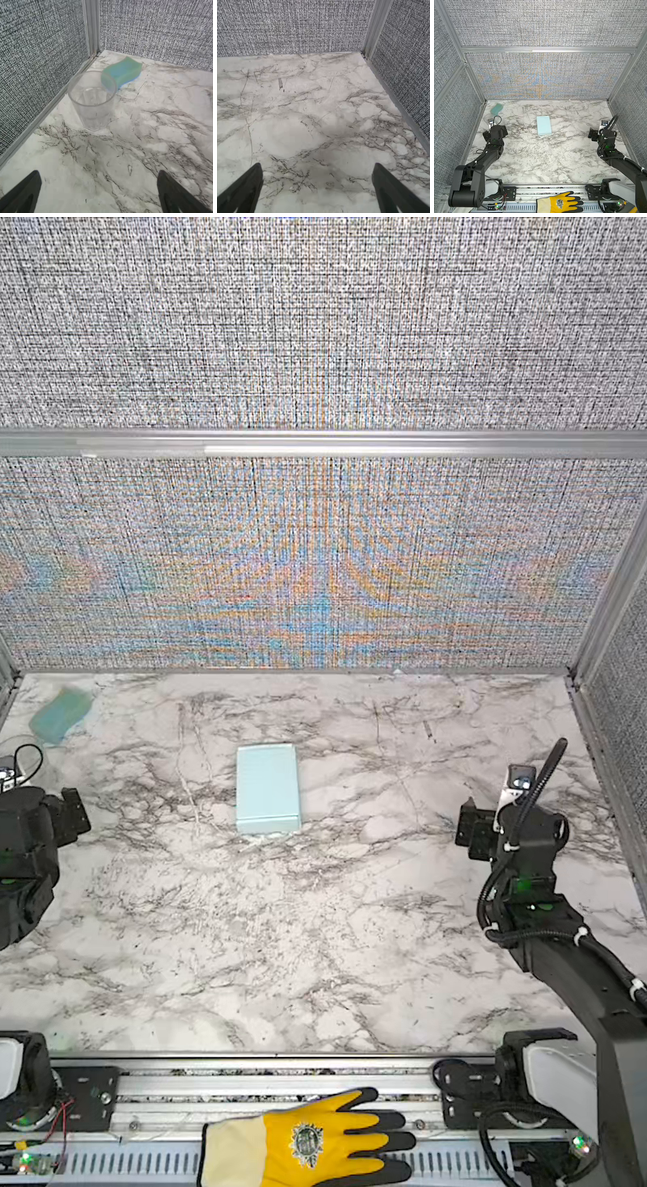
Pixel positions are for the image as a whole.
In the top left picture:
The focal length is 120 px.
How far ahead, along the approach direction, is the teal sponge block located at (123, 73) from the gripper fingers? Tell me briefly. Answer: Looks like 25.9 cm.
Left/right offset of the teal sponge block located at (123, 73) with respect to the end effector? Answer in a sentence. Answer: I'd say 7.2 cm to the right.
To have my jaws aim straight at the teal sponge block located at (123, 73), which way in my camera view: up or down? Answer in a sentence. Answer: Go up.
